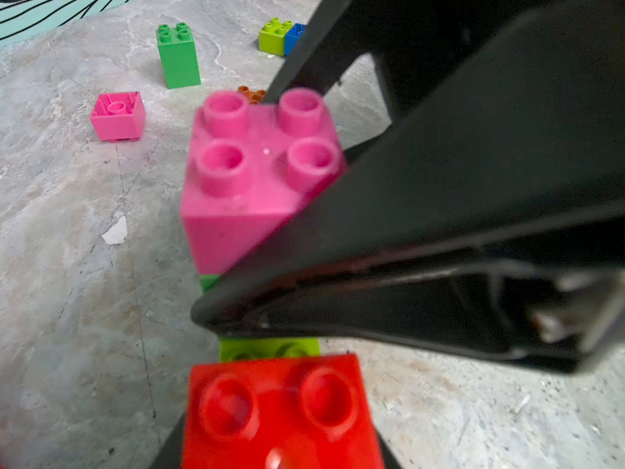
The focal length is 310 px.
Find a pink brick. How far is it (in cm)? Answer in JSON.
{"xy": [119, 111], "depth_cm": 23.6}
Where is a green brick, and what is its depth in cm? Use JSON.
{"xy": [176, 48], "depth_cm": 27.6}
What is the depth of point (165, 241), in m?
0.189
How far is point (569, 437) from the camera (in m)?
0.129
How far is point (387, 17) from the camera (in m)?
0.066
